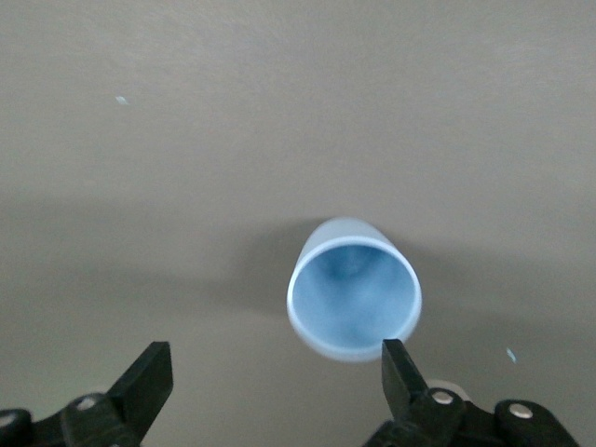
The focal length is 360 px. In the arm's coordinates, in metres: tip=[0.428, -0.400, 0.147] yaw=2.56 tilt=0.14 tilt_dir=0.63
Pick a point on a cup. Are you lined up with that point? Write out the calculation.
Cup: pixel (346, 270)
Spot straight below the gripper: (287, 312)
Gap right in the image ≈ 0.042 m
Gap up in the image ≈ -0.009 m (measured parallel to the ground, though from here the point appears above the landing spot)
Image right, in the arm's axes = (cos(yaw), sin(yaw)) = (cos(2.56), sin(2.56)) = (-0.836, 0.549)
Image up, in the arm's axes = (-sin(yaw), cos(yaw)) = (-0.549, -0.836)
Move = gap right * image right + gap up * image up = 0.042 * (-0.836, 0.549) + (-0.009) * (-0.549, -0.836) = (-0.030, 0.031) m
Goal = tip + move = (0.428, -0.400) + (-0.030, 0.031) = (0.398, -0.369) m
Distance to move = sqrt((-0.030)^2 + 0.031^2) = 0.043 m
Lined up (within 0.02 m)? 0.043 >= 0.02, so no
